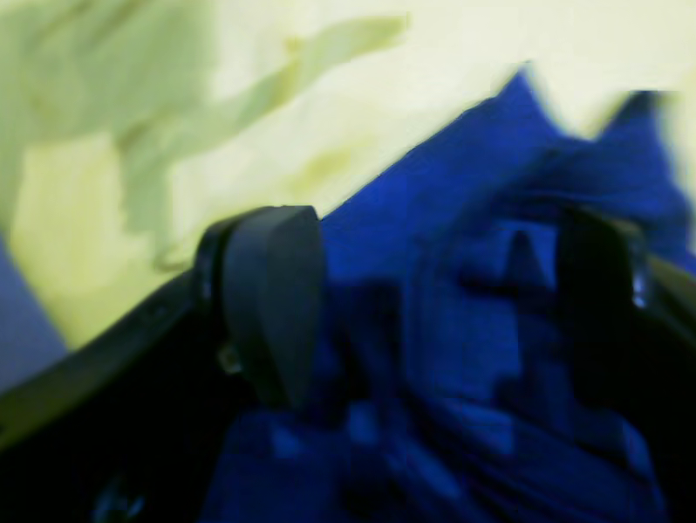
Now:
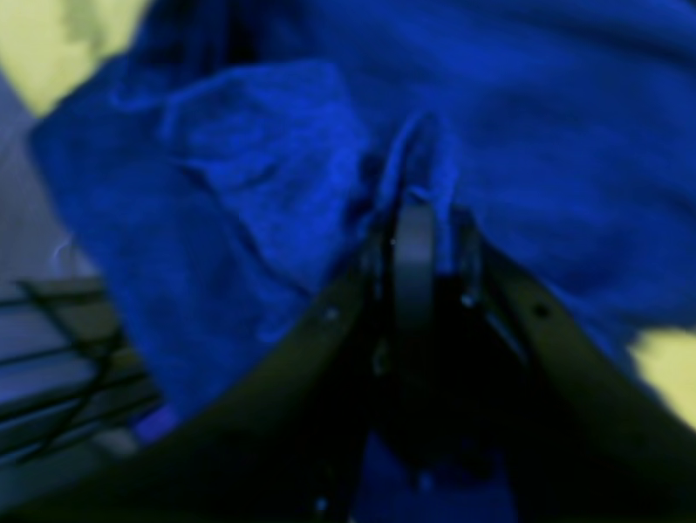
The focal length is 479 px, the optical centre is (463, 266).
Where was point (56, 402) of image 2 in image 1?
out of view
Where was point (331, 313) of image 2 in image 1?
on the gripper
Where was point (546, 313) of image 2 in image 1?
on the gripper
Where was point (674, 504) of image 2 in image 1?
on the gripper
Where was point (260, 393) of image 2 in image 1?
on the gripper
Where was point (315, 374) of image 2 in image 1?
on the gripper
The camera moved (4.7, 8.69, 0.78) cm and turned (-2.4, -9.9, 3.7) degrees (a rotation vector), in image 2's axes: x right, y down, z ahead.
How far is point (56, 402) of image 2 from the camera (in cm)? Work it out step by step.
In image 1: out of view, so can't triangulate
Estimated depth ≈ 18.5 cm
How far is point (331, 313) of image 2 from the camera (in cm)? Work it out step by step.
In image 1: it moves with the camera, so can't triangulate
Estimated depth ≈ 8.5 cm
